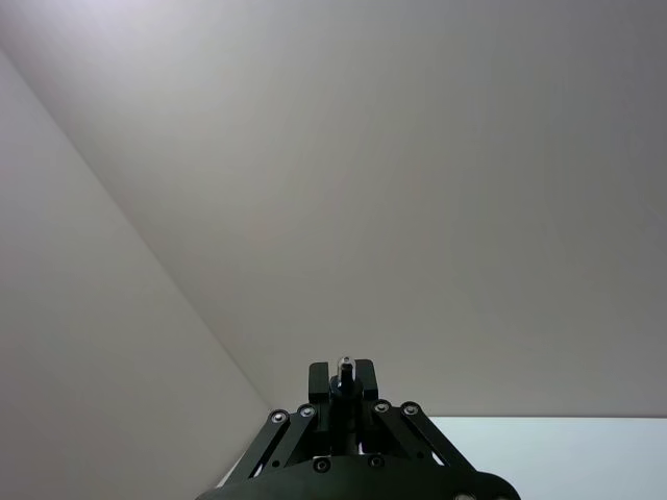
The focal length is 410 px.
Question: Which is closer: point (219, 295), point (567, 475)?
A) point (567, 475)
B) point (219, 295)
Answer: A)

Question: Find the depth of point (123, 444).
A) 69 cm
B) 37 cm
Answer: A)

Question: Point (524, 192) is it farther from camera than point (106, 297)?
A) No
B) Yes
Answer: A)

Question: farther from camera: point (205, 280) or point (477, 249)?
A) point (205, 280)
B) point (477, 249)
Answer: A)

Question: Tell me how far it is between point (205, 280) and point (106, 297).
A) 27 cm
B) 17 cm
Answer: B)

